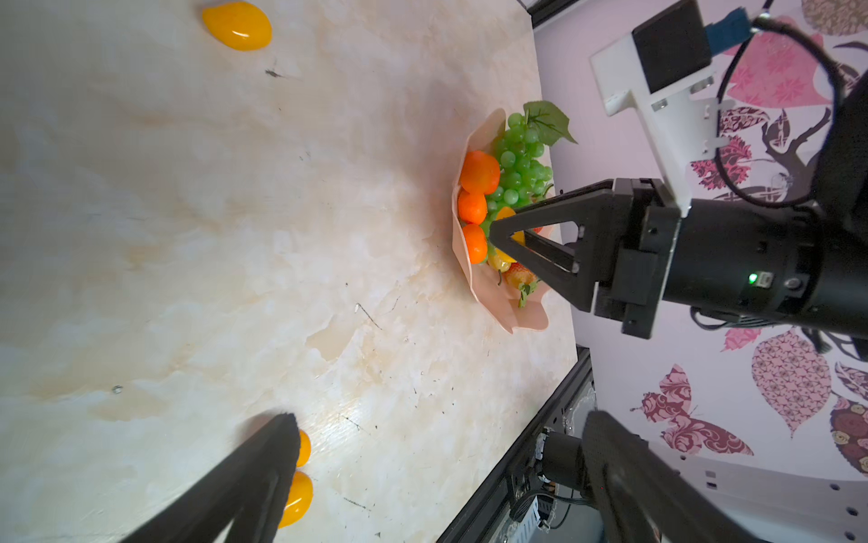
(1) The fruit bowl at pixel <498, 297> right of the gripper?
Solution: Yes.
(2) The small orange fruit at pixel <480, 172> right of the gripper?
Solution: Yes.
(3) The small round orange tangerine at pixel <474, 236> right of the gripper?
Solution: Yes.
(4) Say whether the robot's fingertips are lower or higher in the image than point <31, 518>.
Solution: Higher.
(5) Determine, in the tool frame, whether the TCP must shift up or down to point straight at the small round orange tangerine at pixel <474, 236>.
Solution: Down.
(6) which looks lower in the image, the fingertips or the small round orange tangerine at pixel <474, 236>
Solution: The fingertips.
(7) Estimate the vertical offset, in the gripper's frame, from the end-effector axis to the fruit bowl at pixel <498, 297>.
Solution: Down by 12.9 cm.
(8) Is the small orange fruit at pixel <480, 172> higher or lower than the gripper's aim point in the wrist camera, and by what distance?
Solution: Up by 2.1 cm.
